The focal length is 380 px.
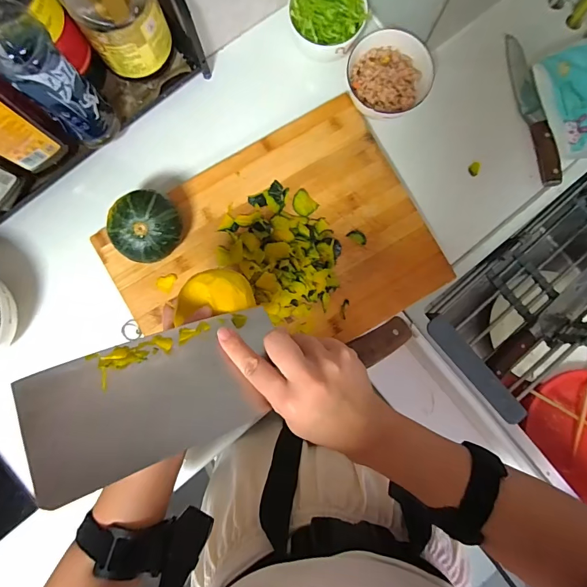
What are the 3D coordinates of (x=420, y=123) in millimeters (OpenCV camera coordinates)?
(196, -262, 584)

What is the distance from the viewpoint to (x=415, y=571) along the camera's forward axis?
1.009ft

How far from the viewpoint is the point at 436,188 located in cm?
58.2

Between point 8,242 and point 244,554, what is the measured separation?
516 millimetres

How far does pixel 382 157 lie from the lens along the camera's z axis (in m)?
0.529

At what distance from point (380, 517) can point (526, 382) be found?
393mm

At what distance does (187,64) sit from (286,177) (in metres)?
0.216

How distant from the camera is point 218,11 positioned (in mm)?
483

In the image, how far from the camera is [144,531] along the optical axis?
31.2 cm

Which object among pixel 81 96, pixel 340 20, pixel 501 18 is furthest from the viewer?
pixel 501 18

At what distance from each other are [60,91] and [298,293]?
355 millimetres

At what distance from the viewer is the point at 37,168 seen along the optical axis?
49.8cm

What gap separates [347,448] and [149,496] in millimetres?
173

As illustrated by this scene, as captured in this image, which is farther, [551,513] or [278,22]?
[278,22]

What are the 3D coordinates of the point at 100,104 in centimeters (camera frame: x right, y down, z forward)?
(-24.2, -23.8, 47.4)

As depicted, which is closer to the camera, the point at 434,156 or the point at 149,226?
the point at 149,226

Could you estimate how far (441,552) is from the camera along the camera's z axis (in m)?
0.362

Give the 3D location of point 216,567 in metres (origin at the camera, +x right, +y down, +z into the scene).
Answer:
(-0.075, 0.268, 0.369)

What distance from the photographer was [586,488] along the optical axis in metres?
0.738

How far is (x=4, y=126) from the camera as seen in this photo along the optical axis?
0.415m

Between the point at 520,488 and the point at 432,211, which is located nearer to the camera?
the point at 520,488

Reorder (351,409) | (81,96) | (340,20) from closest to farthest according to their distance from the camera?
(351,409) < (81,96) < (340,20)

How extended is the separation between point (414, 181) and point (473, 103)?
0.137 metres
